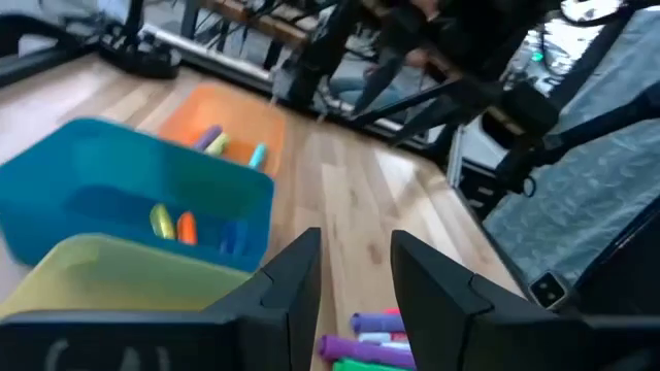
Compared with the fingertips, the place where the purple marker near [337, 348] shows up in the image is lower.
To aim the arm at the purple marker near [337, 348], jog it 0.6 centimetres to the left and 16.6 centimetres down.
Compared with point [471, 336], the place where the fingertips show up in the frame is higher.
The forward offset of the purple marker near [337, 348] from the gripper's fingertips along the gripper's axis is 11.9 centimetres.
